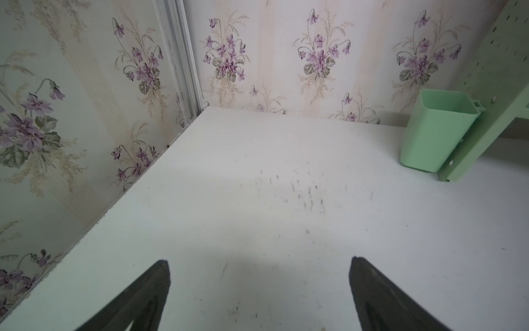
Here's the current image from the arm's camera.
If we only count the gripper's forward direction, how far is the small green cup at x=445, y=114 from the fingertips?
Options: 39.6 cm | 82.2 cm | 19.1 cm
19.1 cm
Figure out whether the small green cup lies left or right of the hand.
Options: left | right
right
In the wrist camera image, does the gripper need to move up or down to point straight at the small green cup?
Options: down | up
up
